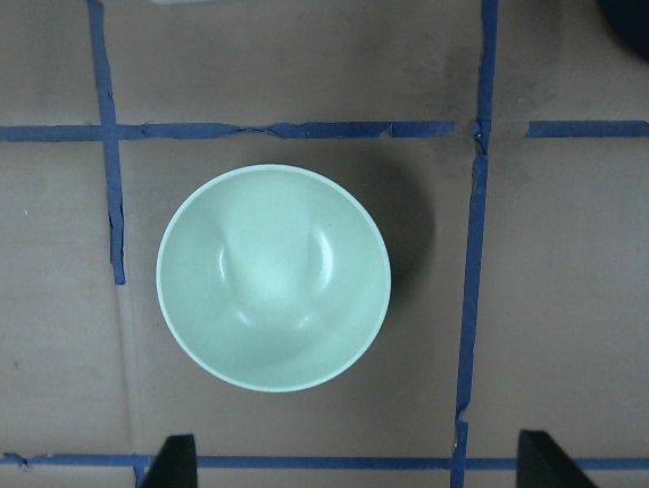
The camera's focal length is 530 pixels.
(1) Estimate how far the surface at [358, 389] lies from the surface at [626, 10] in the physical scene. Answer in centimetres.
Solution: About 29.5 centimetres, straight-line.
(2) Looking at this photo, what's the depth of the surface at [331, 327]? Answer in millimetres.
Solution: Estimated at 343 millimetres.
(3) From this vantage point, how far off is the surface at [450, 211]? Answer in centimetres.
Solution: Approximately 34.6 centimetres.
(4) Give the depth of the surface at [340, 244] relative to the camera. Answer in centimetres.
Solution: About 34.1 centimetres.
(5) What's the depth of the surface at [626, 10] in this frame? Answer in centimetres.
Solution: Approximately 31.3 centimetres.
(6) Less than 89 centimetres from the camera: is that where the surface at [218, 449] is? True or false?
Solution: True
